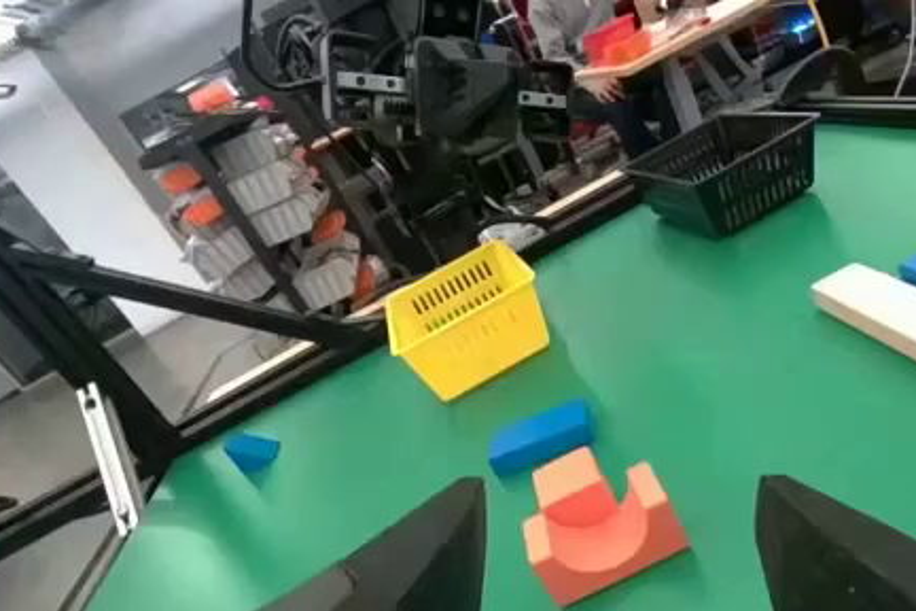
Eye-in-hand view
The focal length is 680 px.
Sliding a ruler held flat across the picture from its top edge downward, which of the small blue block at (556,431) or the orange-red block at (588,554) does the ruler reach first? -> the small blue block
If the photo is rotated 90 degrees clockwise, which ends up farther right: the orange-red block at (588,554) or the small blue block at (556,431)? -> the small blue block
